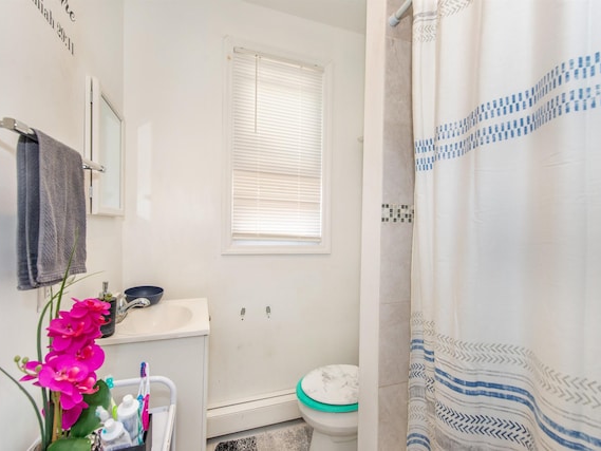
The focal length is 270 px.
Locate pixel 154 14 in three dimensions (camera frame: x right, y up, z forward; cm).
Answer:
(-89, 129, 165)

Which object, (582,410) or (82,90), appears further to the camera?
(82,90)

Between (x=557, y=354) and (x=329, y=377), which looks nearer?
(x=557, y=354)

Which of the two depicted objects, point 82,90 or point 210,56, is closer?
point 82,90

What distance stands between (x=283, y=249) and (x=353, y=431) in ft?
3.56

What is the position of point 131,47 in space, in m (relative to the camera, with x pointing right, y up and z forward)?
(-1.00, 1.06, 1.61)

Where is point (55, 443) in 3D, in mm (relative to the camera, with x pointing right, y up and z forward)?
(-469, -418, 522)

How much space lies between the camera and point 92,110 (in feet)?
3.65

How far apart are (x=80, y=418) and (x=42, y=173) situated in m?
0.52

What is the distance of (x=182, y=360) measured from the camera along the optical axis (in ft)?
3.89

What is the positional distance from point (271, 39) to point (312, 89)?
416mm

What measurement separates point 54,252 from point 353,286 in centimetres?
182

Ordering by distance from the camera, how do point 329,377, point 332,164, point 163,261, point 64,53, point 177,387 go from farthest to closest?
point 332,164
point 163,261
point 329,377
point 177,387
point 64,53

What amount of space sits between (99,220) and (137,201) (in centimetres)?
42

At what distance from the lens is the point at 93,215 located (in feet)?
3.84

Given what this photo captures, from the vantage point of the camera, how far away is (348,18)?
1.91 m

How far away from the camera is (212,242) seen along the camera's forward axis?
5.77 ft

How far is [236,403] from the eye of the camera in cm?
175

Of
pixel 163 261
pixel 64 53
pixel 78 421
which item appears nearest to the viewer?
pixel 78 421

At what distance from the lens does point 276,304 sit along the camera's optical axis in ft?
6.17

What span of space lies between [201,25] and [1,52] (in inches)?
55.3

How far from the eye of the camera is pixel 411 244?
1.02m

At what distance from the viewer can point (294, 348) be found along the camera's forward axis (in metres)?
1.92
